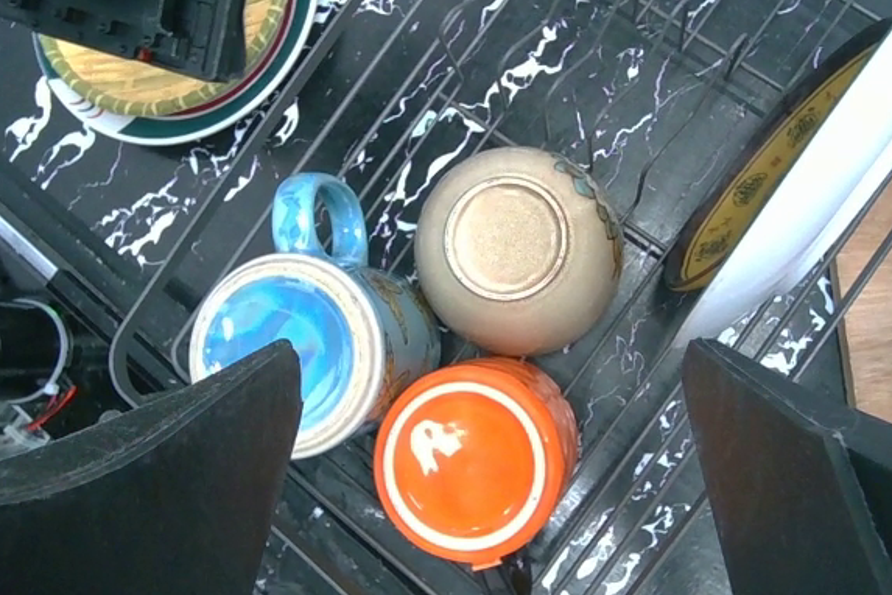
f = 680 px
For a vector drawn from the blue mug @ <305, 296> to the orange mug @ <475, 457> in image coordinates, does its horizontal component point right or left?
right
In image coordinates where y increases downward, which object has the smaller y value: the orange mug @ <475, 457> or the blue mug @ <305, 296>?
the blue mug
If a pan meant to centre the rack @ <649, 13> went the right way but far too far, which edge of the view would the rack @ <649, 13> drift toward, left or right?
left
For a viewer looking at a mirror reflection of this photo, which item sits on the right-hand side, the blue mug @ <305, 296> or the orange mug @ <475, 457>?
the blue mug
